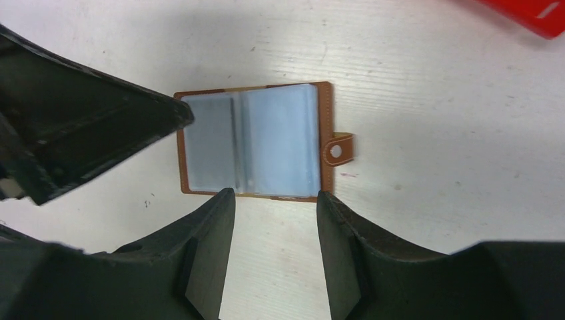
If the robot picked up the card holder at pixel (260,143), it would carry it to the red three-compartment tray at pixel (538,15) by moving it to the right in the frame.
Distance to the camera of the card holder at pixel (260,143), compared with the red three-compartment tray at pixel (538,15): farther.
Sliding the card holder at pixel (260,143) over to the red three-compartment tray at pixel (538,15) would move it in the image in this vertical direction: up.
